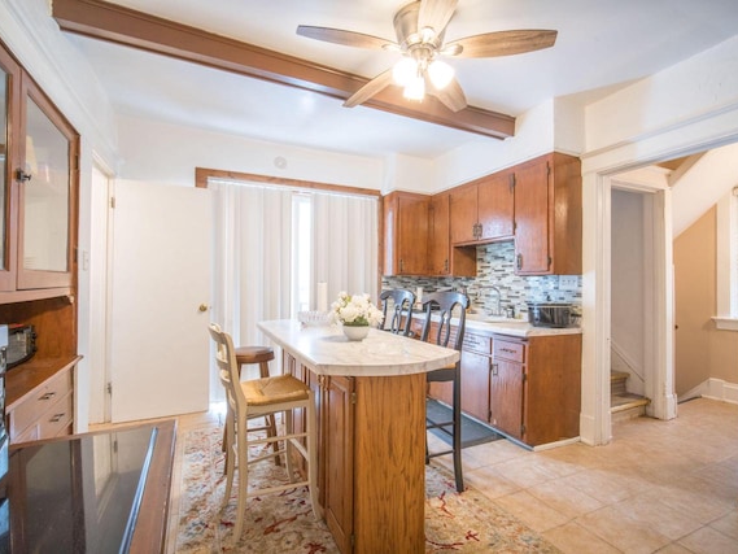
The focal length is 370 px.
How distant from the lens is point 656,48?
7.41 feet

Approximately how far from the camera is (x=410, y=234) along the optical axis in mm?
4306

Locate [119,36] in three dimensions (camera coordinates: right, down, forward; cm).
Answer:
(-135, -130, 198)

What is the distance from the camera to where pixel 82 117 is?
7.42 ft

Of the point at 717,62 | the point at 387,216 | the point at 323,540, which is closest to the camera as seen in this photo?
the point at 323,540

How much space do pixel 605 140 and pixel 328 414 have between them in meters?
2.86

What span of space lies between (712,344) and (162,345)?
221 inches

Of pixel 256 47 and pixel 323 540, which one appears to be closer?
pixel 323 540

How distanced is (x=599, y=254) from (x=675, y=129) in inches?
37.1

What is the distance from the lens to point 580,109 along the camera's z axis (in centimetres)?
299

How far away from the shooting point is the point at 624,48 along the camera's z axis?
226 cm

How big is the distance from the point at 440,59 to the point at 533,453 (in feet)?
9.28

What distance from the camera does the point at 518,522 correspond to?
192 centimetres

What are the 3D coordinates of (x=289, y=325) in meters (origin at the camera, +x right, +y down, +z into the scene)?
(-0.58, 0.35, 2.70)

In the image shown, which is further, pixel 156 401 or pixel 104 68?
pixel 156 401

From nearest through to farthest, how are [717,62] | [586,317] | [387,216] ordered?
[717,62]
[586,317]
[387,216]

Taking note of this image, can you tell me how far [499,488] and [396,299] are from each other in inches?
57.3

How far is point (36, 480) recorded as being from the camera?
0.88 m

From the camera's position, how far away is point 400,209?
4.27 m

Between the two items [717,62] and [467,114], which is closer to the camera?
[717,62]

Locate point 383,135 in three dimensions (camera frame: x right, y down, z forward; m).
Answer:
(0.14, -1.42, 3.68)

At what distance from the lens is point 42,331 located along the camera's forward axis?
2022 millimetres

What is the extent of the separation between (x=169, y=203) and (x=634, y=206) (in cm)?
449
